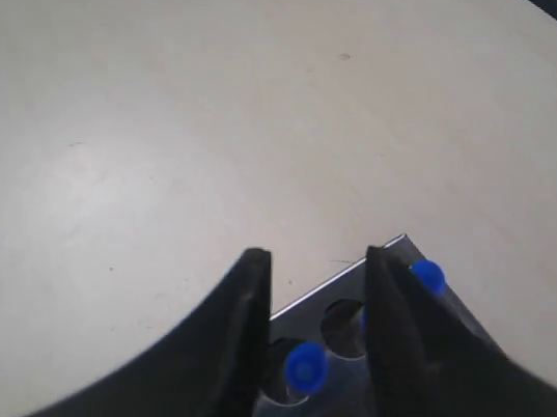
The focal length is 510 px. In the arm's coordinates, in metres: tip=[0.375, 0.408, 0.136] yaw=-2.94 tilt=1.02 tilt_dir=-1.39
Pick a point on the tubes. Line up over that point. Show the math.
Tubes: at (305, 367)
Spot straight below the gripper: (313, 334)
Error right in the image ≈ -0.002 m
Error up in the image ≈ -0.009 m
Image right, in the arm's axes = (cos(yaw), sin(yaw)) = (cos(-2.94), sin(-2.94)) = (-0.980, -0.200)
Image up, in the arm's axes = (-sin(yaw), cos(yaw)) = (0.200, -0.980)
Move = error right × image right + error up × image up = -0.002 × (-0.980, -0.200) + (-0.009) × (0.200, -0.980) = (0.000, 0.009) m
New position = tip + move = (0.375, 0.408) + (0.000, 0.009) = (0.375, 0.417) m
Distance to move = √(0.000² + 0.009²) = 0.009 m
Already lined up (within 0.02 m)? 0.009 < 0.02, so yes
